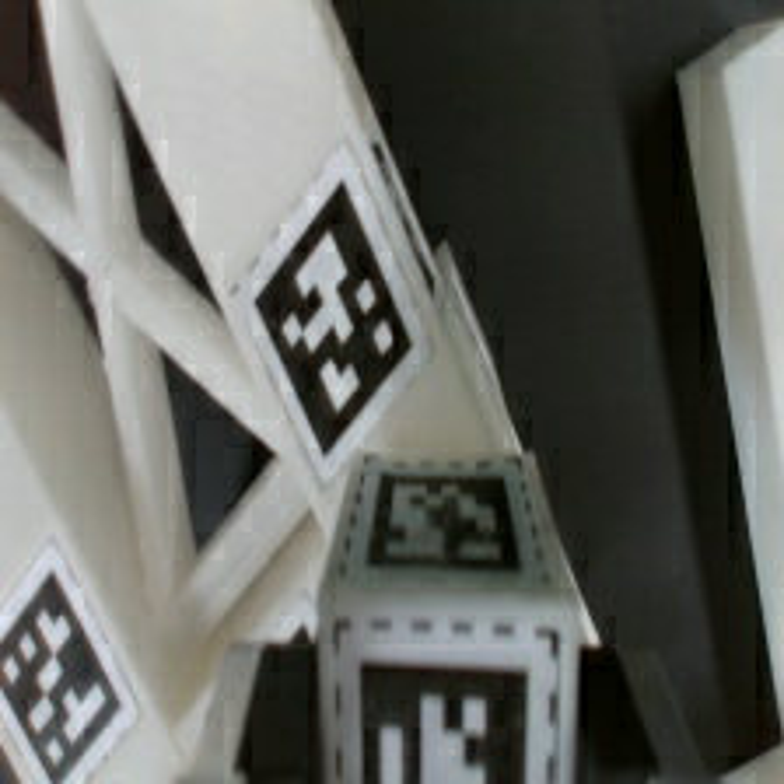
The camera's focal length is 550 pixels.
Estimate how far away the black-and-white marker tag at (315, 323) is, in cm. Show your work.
Real size: about 2.7 cm
Edge pixels: (262, 349), (401, 282)
Apparent size = sqrt((401 - 262)^2 + (349 - 282)^2) = 154 px
Depth = focal length * real size / apparent size = 550 * 2.7 / 154 = 9.6 cm
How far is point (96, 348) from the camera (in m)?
0.132
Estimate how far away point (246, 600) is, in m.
0.115
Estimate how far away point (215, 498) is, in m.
0.209
